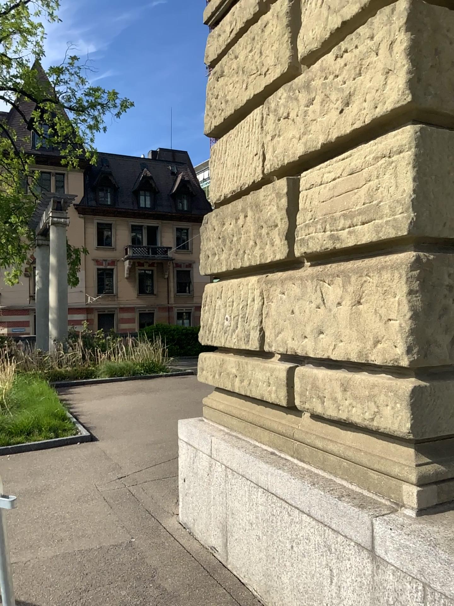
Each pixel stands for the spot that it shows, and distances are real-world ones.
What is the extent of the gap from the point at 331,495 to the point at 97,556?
1.80m

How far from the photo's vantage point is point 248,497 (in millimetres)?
2738

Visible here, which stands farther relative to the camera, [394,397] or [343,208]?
[343,208]

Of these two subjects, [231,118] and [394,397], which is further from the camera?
[231,118]

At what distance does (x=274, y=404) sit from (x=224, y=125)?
6.47 ft

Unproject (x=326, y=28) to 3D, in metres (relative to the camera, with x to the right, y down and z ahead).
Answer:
(0.48, -1.28, 2.41)

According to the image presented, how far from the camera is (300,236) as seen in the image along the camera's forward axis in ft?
8.46

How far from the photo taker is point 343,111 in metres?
2.28

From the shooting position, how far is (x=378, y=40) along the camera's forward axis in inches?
82.8

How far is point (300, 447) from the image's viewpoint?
2.57 metres

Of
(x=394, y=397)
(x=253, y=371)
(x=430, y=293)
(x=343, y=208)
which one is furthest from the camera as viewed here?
(x=253, y=371)

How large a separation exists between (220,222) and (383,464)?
1905 millimetres

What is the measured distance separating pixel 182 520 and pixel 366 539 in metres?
1.97

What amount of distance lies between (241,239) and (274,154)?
1.88 ft

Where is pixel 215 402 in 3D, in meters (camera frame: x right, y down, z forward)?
(-0.07, 0.72, 3.44)

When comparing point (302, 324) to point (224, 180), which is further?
point (224, 180)

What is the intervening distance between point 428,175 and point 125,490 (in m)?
3.60

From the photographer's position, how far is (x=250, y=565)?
8.91 feet

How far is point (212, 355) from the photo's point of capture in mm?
3469

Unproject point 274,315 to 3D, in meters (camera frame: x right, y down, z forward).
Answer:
(0.26, 0.10, 2.75)

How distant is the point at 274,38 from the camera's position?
2.81 m

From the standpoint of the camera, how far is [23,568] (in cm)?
307

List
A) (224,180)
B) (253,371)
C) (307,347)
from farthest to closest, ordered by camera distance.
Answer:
(224,180), (253,371), (307,347)
